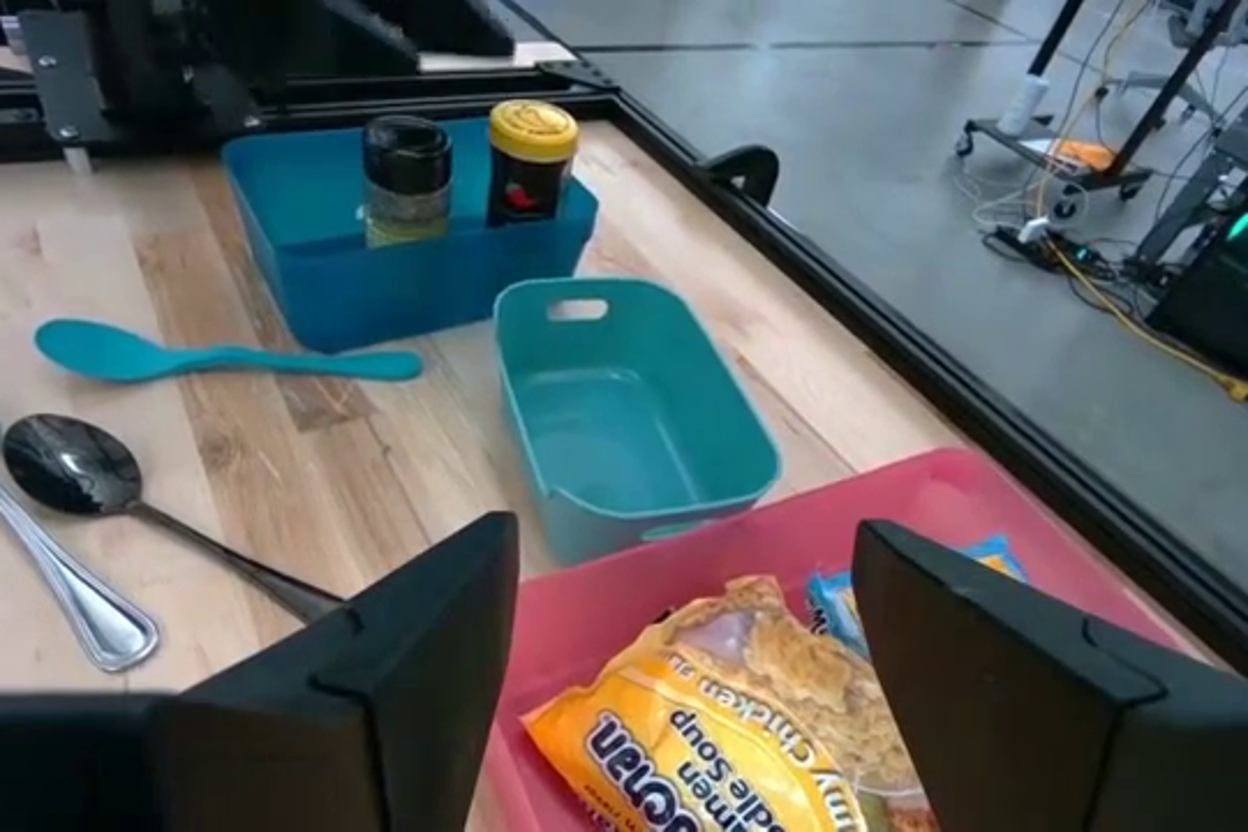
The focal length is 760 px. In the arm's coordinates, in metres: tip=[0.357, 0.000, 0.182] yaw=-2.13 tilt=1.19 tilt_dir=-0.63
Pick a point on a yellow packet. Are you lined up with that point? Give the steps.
Yellow packet: pixel (729, 736)
Going straight down, the gripper lands: below the picture
Gap right in the picture ≈ 0.053 m
Gap up in the picture ≈ 0.047 m
Picture right, in the arm's axes = (cos(yaw), sin(yaw)) = (cos(-2.13), sin(-2.13)) = (-0.531, -0.848)
Picture up, in the arm's axes = (-sin(yaw), cos(yaw)) = (0.848, -0.531)
Move = gap right × picture right + gap up × picture up = 0.053 × (-0.531, -0.848) + 0.047 × (0.848, -0.531) = (0.012, -0.070) m
New position = tip + move = (0.357, 0.000) + (0.012, -0.070) = (0.369, -0.070) m
Distance to move = √(0.012² + (-0.070)²) = 0.071 m
Lined up (within 0.02 m)? 0.071 ≥ 0.02, so no
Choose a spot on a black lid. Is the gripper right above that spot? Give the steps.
Black lid: pixel (405, 142)
Going straight down, the gripper lands: below the picture
Gap right in the picture ≈ -0.106 m
Gap up in the picture ≈ 0.300 m
Picture right, in the arm's axes = (cos(yaw), sin(yaw)) = (cos(-2.13), sin(-2.13)) = (-0.531, -0.848)
Picture up, in the arm's axes = (-sin(yaw), cos(yaw)) = (0.848, -0.531)
Move = gap right × picture right + gap up × picture up = -0.106 × (-0.531, -0.848) + 0.300 × (0.848, -0.531) = (0.311, -0.069) m
New position = tip + move = (0.357, 0.000) + (0.311, -0.069) = (0.668, -0.069) m
Distance to move = √(0.311² + (-0.069)²) = 0.319 m
Lined up (within 0.02 m)? 0.319 ≥ 0.02, so no
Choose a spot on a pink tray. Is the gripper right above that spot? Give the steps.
Pink tray: pixel (939, 493)
Going straight down, the gripper lands: below the picture
Gap right in the picture ≈ 0.167 m
Gap up in the picture ≈ 0.170 m
Picture right, in the arm's axes = (cos(yaw), sin(yaw)) = (cos(-2.13), sin(-2.13)) = (-0.531, -0.848)
Picture up, in the arm's axes = (-sin(yaw), cos(yaw)) = (0.848, -0.531)
Move = gap right × picture right + gap up × picture up = 0.167 × (-0.531, -0.848) + 0.170 × (0.848, -0.531) = (0.055, -0.232) m
New position = tip + move = (0.357, 0.000) + (0.055, -0.232) = (0.412, -0.232) m
Distance to move = √(0.055² + (-0.232)²) = 0.238 m
Lined up (within 0.02 m)? 0.238 ≥ 0.02, so no
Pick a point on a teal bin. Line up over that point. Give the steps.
Teal bin: pixel (636, 426)
Going straight down, the gripper lands: below the picture
Gap right in the picture ≈ 0.031 m
Gap up in the picture ≈ 0.232 m
Picture right, in the arm's axes = (cos(yaw), sin(yaw)) = (cos(-2.13), sin(-2.13)) = (-0.531, -0.848)
Picture up, in the arm's axes = (-sin(yaw), cos(yaw)) = (0.848, -0.531)
Move = gap right × picture right + gap up × picture up = 0.031 × (-0.531, -0.848) + 0.232 × (0.848, -0.531) = (0.180, -0.149) m
New position = tip + move = (0.357, 0.000) + (0.180, -0.149) = (0.537, -0.149) m
Distance to move = √(0.180² + (-0.149)²) = 0.234 m
Already lined up (within 0.02 m)? 0.234 ≥ 0.02, so no
